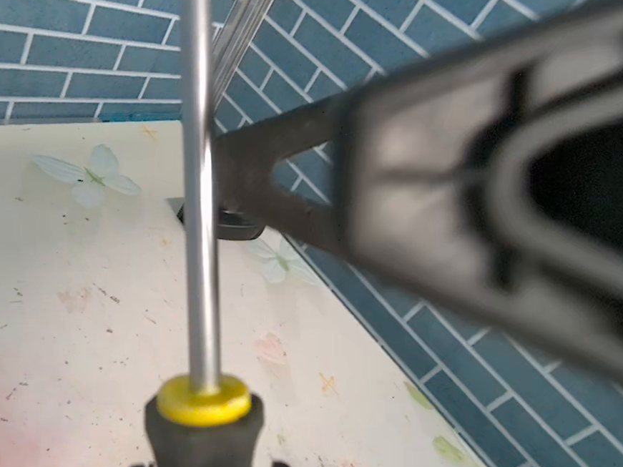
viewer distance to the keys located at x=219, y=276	not found
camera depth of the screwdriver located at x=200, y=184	81 millimeters
